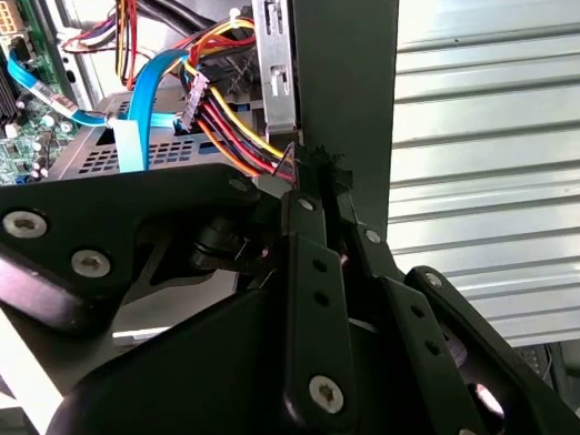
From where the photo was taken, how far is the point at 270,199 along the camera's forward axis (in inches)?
4.93

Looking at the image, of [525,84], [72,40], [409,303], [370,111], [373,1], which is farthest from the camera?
[525,84]

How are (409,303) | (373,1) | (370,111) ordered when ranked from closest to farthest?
1. (409,303)
2. (373,1)
3. (370,111)

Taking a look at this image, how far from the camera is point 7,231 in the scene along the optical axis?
0.07 meters

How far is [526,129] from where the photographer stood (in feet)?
1.23

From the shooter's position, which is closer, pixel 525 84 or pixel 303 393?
pixel 303 393

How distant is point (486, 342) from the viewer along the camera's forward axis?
0.340 ft

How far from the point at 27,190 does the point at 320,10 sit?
0.357 ft

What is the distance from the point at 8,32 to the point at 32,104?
5.2 centimetres

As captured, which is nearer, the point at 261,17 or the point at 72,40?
the point at 261,17

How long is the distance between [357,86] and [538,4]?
0.797 ft

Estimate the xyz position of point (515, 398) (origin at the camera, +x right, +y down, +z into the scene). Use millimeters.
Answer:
(47, 38, 93)

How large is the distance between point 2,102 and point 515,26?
0.37 m

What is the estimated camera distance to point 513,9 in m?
0.32

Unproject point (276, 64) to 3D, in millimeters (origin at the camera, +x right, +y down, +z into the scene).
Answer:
(-5, -55, 157)

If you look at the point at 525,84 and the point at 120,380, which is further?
the point at 525,84

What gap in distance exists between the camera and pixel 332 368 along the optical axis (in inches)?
2.75

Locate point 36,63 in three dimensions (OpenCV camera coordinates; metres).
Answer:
(-0.171, -0.104, 0.289)

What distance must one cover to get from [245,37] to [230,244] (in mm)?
158

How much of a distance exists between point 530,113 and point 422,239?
0.477 feet

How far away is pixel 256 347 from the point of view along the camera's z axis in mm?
77

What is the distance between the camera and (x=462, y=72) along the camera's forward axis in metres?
0.34

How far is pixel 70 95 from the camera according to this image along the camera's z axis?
307mm
